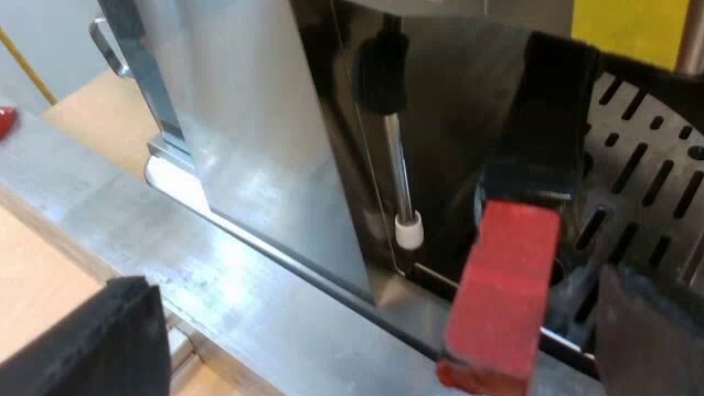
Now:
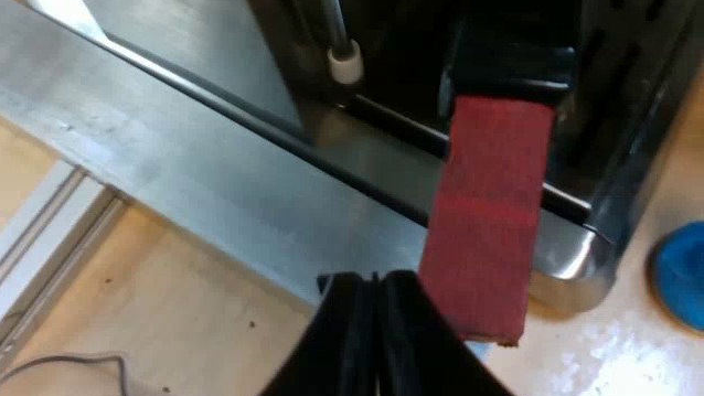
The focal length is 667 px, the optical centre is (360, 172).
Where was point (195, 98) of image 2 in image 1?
[278, 262]
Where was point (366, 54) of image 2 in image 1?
[427, 230]
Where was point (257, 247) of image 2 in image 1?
[319, 394]
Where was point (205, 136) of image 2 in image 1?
[282, 293]
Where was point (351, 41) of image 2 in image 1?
[415, 211]
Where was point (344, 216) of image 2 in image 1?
[400, 371]
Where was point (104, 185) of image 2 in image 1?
[188, 336]
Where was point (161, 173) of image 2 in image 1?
[240, 323]
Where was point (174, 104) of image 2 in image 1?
[259, 265]
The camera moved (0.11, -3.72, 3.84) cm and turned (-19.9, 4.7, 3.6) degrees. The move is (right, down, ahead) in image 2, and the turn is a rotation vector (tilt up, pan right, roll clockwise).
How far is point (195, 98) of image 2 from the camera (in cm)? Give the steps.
Same point in image 1: (278, 262)
Lens distortion: small
Corrected for the turn = (278, 262) rotated by (19.9, -4.7, -3.6) degrees = (218, 34)
Disparity in y = 34 - 98 = -64 px
Pixels from centre = 34 - 172 = -138 px
Depth = (focal length · move down - pixels from centre · move ahead) / disparity = (667 · (-3.72) - (-138) · 3.84) / (-64) = (-2481.24 - (-529.92)) / (-64) = -1951.32 / (-64) = 30.5 cm
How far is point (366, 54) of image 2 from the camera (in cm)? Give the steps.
Same point in image 1: (427, 230)
Lens distortion: small
Corrected for the turn = (427, 230) rotated by (19.9, -4.7, -3.6) degrees = (369, -8)
Disparity in y = -8 - 54 = -62 px
Pixels from centre = -8 - 172 = -180 px
Depth = (focal length · move down - pixels from centre · move ahead) / disparity = (667 · (-3.72) - (-180) · 3.84) / (-62) = (-2481.24 - (-691.2)) / (-62) = -1790.04 / (-62) = 28.9 cm
